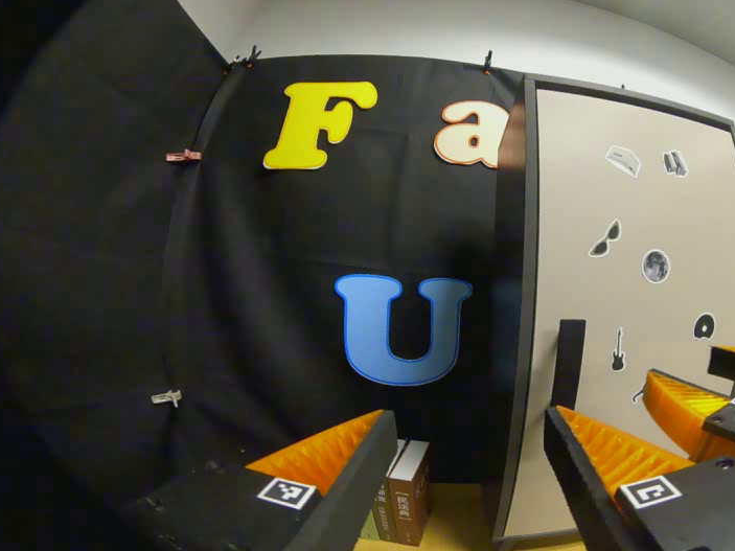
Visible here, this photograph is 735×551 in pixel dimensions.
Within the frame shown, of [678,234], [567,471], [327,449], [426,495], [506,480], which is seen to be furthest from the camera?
[426,495]

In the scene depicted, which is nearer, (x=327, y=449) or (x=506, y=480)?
(x=327, y=449)

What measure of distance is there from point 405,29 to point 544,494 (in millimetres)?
1373

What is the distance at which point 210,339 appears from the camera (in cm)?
80.4

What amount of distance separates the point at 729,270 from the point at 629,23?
1602 millimetres

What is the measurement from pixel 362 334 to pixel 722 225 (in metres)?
0.737

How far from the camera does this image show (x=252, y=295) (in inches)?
31.22

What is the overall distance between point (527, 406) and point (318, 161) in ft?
2.395

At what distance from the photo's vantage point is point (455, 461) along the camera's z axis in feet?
2.514

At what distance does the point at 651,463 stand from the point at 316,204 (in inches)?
31.28

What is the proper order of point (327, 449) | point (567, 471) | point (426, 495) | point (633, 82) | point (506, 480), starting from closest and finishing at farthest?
point (567, 471)
point (327, 449)
point (506, 480)
point (426, 495)
point (633, 82)

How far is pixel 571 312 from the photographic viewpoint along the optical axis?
32.3 cm

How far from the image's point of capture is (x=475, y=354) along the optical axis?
76.4 centimetres

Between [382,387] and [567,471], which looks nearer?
[567,471]

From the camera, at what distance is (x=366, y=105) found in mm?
780

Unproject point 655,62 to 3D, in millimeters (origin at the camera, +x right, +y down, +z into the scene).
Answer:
(1100, -1033, 714)

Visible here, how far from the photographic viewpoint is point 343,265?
2.537 ft

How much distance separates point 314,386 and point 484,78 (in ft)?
3.460

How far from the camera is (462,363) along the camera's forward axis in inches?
30.20

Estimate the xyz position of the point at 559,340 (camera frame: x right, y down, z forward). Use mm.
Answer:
(198, 83, 305)

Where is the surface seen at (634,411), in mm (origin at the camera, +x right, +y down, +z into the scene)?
(319, 213, 293)

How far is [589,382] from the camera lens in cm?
31.4

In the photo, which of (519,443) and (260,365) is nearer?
(519,443)
